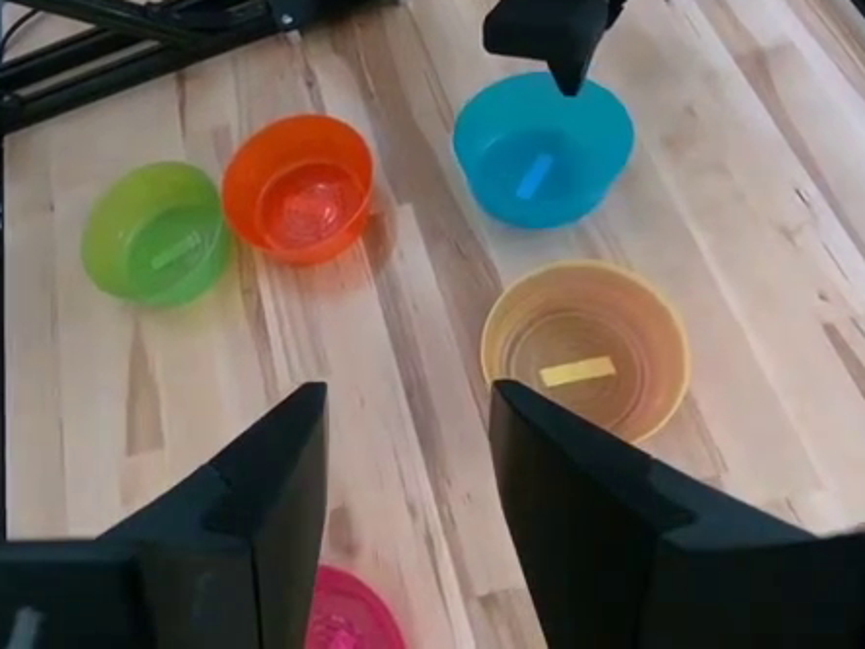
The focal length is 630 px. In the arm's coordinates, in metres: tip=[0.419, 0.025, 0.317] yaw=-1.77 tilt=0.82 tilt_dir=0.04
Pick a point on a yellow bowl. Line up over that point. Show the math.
Yellow bowl: at (585, 336)
Spot straight below the gripper: (497, 538)
Offset right in the picture: about 0.068 m
Offset up in the picture: about 0.126 m
Picture right, in the arm's axes = (cos(yaw), sin(yaw)) = (cos(-1.77), sin(-1.77)) = (-0.198, -0.980)
Picture up, in the arm's axes = (-sin(yaw), cos(yaw)) = (0.980, -0.198)
Move = offset right * picture right + offset up * picture up = 0.068 * (-0.198, -0.980) + 0.126 * (0.980, -0.198) = (0.110, -0.092) m
New position = tip + move = (0.419, 0.025) + (0.110, -0.092) = (0.529, -0.067) m
Length of the move = sqrt(0.110^2 + (-0.092)^2) = 0.143 m
Lined up before moving (within 0.02 m)? 0.143 >= 0.02, so no
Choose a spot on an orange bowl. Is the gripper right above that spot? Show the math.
Orange bowl: at (299, 178)
Spot straight below the gripper: (497, 538)
Offset right in the picture: about -0.136 m
Offset up in the picture: about 0.280 m
Picture right, in the arm's axes = (cos(yaw), sin(yaw)) = (cos(-1.77), sin(-1.77)) = (-0.198, -0.980)
Picture up, in the arm's axes = (-sin(yaw), cos(yaw)) = (0.980, -0.198)
Move = offset right * picture right + offset up * picture up = -0.136 * (-0.198, -0.980) + 0.280 * (0.980, -0.198) = (0.301, 0.078) m
New position = tip + move = (0.419, 0.025) + (0.301, 0.078) = (0.720, 0.103) m
Length of the move = sqrt(0.301^2 + 0.078^2) = 0.311 m
Lined up (within 0.02 m)? 0.311 >= 0.02, so no
